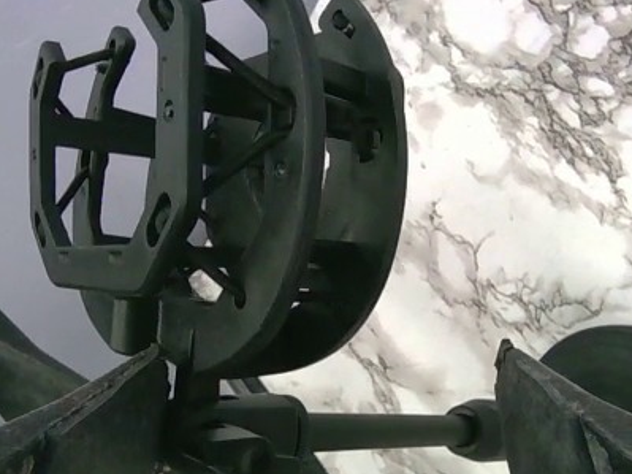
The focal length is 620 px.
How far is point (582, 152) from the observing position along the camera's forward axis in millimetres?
371

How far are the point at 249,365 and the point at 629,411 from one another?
0.257 meters

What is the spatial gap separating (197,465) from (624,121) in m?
0.320

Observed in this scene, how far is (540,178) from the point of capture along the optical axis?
0.389 meters

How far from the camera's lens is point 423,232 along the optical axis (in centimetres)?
45.2

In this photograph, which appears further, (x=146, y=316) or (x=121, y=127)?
(x=121, y=127)

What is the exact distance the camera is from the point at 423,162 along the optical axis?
1.526 ft

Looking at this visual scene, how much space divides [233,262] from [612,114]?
1.025 ft

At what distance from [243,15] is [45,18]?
176 mm

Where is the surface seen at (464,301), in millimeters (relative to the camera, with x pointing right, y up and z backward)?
(101, -44, -412)

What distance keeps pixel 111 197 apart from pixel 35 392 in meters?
0.419

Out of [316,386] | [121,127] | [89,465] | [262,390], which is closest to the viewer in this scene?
[89,465]

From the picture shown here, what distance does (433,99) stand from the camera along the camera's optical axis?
470 mm

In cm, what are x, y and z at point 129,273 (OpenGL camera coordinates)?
(-3.7, -0.7, -12.7)

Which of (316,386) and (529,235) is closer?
(529,235)

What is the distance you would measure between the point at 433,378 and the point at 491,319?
0.199ft

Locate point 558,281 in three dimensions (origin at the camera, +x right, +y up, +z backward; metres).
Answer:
(0.147, -0.027, -0.366)

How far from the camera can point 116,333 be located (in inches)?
6.19

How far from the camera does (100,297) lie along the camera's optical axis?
6.43 inches

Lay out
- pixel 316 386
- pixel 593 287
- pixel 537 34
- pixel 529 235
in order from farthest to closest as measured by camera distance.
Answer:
pixel 316 386
pixel 537 34
pixel 529 235
pixel 593 287

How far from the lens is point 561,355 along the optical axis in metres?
0.346

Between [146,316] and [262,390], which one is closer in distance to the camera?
[146,316]

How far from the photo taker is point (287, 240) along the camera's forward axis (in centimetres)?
11.6
